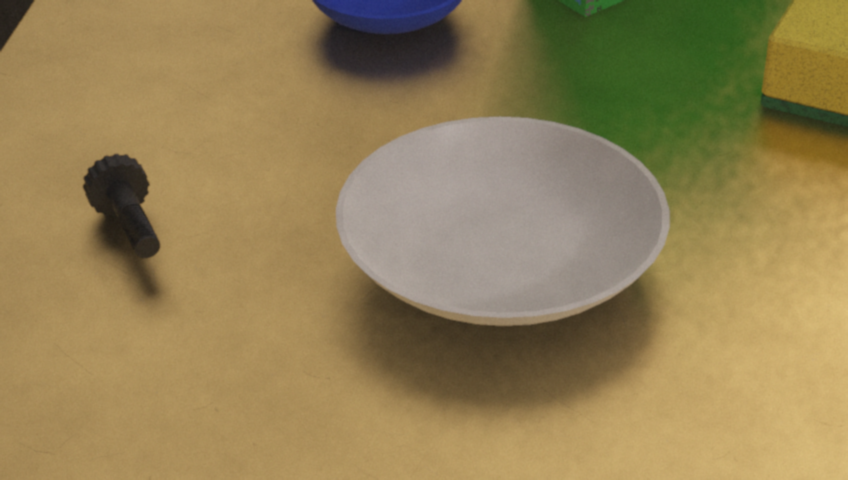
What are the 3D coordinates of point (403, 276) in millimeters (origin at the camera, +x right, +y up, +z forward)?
(-9, -16, 715)

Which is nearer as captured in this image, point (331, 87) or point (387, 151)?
point (387, 151)

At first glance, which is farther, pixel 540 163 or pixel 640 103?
pixel 640 103

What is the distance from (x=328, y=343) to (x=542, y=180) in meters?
0.137

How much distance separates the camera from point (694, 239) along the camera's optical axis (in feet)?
2.444

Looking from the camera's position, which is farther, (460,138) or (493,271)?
(460,138)

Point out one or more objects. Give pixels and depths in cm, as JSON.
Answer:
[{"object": "bowl", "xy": [502, 219], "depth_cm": 75.2}]

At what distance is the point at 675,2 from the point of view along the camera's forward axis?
91.1 centimetres

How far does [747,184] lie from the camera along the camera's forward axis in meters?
0.777

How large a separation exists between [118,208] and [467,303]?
16.3 cm

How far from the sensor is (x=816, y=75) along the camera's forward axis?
2.637ft

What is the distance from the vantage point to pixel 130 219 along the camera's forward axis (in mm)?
731

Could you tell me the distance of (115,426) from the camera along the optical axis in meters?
0.656

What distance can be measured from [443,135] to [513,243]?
6.5 centimetres

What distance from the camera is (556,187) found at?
2.496 ft

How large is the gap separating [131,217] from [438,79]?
0.196 m

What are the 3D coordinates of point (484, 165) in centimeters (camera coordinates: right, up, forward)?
(2.8, 3.4, 76.9)

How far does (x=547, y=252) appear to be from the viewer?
73.2cm
